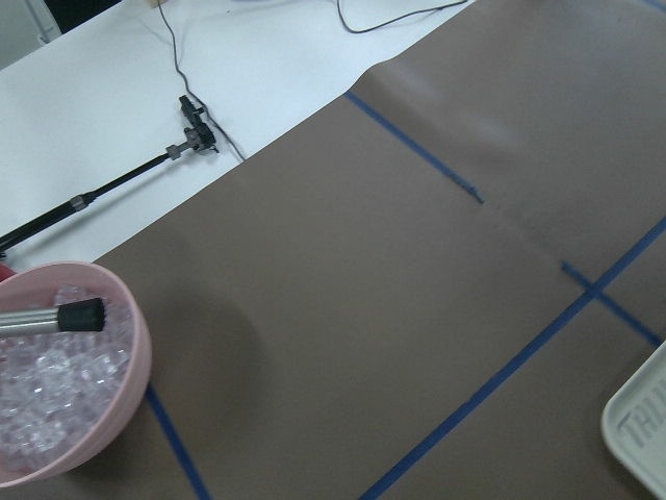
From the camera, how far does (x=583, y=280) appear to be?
0.487 m

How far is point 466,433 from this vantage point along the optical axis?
0.434m

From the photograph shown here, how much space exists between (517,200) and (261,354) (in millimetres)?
327

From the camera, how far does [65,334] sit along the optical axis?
48.7 cm

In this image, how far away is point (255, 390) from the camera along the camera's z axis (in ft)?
1.573

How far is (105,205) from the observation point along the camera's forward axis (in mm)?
711

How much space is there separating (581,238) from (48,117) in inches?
33.20

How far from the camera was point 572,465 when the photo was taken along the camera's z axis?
16.12 inches

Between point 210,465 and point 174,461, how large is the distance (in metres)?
0.036

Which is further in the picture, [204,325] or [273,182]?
[273,182]

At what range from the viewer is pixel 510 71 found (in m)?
0.638

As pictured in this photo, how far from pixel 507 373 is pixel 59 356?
43.5 cm

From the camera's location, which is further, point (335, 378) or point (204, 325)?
point (204, 325)

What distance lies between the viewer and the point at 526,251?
0.511m

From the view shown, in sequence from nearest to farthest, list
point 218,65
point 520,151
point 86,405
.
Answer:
point 86,405
point 520,151
point 218,65

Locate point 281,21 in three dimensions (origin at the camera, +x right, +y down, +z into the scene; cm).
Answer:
(-9.4, -41.9, 87.5)

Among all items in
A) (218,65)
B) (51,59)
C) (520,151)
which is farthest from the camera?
(51,59)

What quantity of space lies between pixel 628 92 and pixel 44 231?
31.79 inches

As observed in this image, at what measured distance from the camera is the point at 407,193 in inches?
22.33

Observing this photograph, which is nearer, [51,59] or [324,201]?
[324,201]

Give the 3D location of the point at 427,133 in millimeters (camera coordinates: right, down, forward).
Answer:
(117, -149, 606)

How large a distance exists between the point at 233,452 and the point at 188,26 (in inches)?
30.69

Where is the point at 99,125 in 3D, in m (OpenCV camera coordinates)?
(-0.388, -0.211, 0.801)
